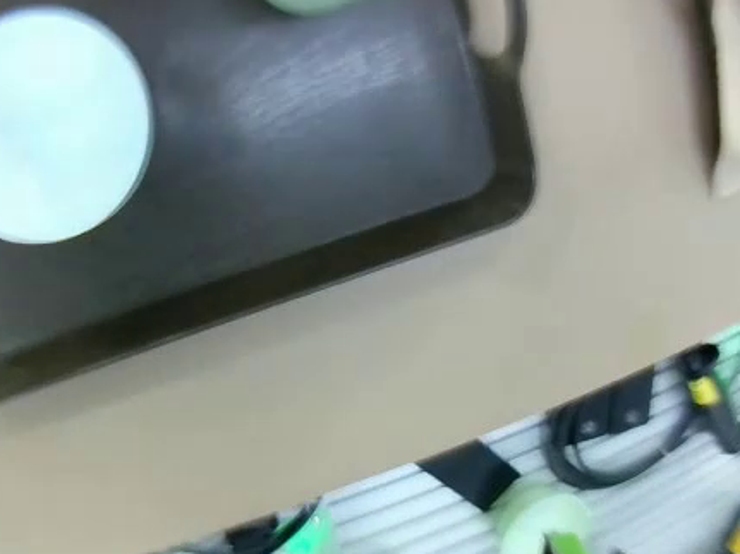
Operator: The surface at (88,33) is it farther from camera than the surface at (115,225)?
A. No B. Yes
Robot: A. No
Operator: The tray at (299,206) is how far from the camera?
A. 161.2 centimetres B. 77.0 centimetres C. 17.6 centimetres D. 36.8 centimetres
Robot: D. 36.8 centimetres
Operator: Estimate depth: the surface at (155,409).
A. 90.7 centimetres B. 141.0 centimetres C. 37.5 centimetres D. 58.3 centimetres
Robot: C. 37.5 centimetres
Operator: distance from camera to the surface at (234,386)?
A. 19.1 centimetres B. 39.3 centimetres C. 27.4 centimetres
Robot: B. 39.3 centimetres
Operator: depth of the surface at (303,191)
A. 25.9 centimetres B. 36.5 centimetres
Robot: B. 36.5 centimetres
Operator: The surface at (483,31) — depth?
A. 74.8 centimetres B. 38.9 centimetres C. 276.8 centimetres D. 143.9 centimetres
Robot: B. 38.9 centimetres
